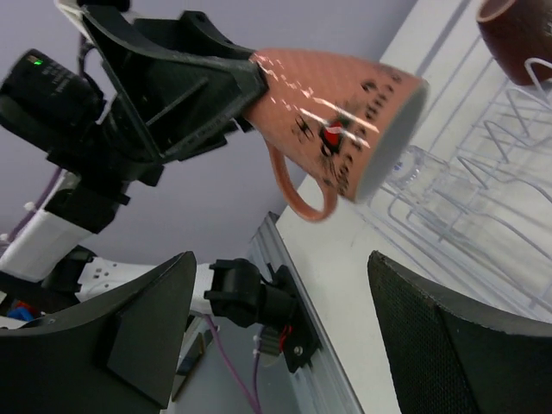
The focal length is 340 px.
**Which is farther from the spot the photo was taken from, point (390, 355) or point (254, 281)?
[A] point (390, 355)
[B] point (254, 281)**
B

**From this vantage point, how far off is point (492, 198)?
[A] 0.35m
[B] 0.08m
[C] 0.72m
[D] 0.17m**
A

**dist point (340, 69) to point (390, 355)?
[A] 0.23m
[B] 0.12m**
B

**Distance of point (124, 273) from camera < 0.3m?
[A] No
[B] Yes**
A

**How far away from the viewer does point (280, 97) sit?
[A] 0.17m
[B] 0.06m
[C] 0.10m**
A

**In this picture, how far from the camera is point (340, 69)?
[A] 0.44m
[B] 0.74m
[C] 0.26m
[D] 0.16m**
D

